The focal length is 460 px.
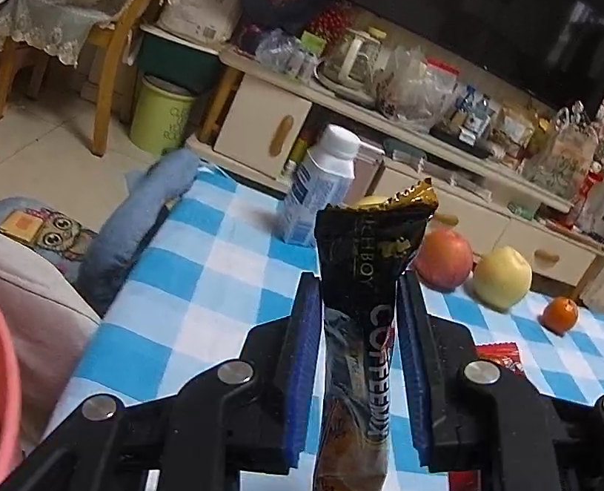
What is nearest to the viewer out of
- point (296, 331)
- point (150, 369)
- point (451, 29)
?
point (296, 331)

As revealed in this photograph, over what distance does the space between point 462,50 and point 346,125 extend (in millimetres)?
587

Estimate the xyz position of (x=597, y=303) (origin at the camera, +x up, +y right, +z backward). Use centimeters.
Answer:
(-32.3, 135.0, -178.6)

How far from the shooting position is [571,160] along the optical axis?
1562 mm

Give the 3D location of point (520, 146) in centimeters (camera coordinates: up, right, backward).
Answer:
(38.7, 88.9, -167.0)

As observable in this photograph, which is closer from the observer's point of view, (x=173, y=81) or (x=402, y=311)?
(x=402, y=311)

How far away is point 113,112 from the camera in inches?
64.47

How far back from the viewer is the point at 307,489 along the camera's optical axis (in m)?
0.253

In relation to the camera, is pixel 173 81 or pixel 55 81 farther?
pixel 55 81

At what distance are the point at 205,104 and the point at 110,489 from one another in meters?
1.603

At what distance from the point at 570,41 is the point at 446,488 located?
1893 mm

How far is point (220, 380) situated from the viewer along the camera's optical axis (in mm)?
82

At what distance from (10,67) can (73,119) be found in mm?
333

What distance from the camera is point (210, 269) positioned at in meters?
0.409

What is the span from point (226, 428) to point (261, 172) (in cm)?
149.8

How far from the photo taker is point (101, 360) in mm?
271

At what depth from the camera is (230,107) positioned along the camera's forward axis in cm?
143.3

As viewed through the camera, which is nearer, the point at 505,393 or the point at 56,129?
the point at 505,393

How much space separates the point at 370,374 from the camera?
0.429 ft

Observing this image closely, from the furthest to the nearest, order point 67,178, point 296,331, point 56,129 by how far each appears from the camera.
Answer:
point 56,129
point 67,178
point 296,331

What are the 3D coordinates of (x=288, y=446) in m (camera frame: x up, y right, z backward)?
(-0.034, -0.003, -0.072)

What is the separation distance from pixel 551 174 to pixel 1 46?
2.049 m

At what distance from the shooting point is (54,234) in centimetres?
61.7
